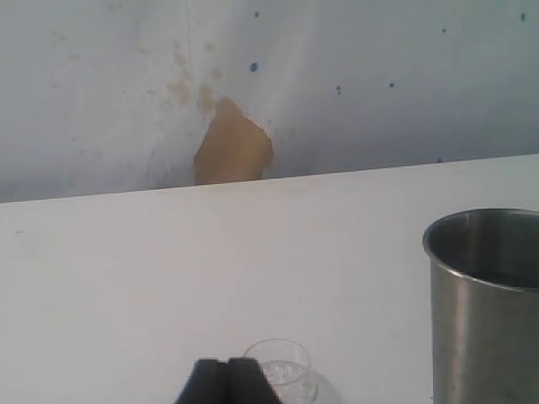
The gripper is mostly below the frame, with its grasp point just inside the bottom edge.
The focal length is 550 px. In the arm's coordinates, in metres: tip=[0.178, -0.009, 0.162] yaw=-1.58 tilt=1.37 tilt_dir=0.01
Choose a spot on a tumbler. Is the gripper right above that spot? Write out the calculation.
Tumbler: pixel (503, 336)
Going straight down, the gripper lands: below the image
Error right in the image ~ 0.133 m
Error up in the image ~ 0.123 m
Image right, in the arm's axes = (cos(yaw), sin(yaw)) = (cos(-1.58), sin(-1.58)) = (-0.009, -1.000)
Image up, in the arm's axes = (-sin(yaw), cos(yaw)) = (1.000, -0.009)
Move = error right * image right + error up * image up = 0.133 * (-0.009, -1.000) + 0.123 * (1.000, -0.009) = (0.122, -0.134) m
New position = tip + move = (0.178, -0.009) + (0.122, -0.134) = (0.300, -0.143) m
Length of the move = sqrt(0.122**2 + (-0.134)**2) = 0.181 m
Lined up (within 0.02 m)? 0.181 >= 0.02, so no
